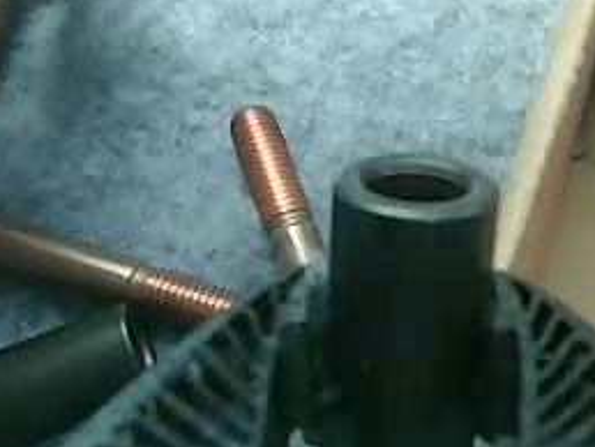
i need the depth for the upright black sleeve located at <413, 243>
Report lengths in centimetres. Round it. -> about 11 cm
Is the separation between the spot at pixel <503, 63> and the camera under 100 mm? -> no
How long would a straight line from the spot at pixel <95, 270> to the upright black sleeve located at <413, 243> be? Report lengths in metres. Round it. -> about 0.11 m
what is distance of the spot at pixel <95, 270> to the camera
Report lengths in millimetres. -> about 205 mm
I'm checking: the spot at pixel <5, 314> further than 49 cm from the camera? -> no
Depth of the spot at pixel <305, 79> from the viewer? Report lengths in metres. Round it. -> about 0.22 m
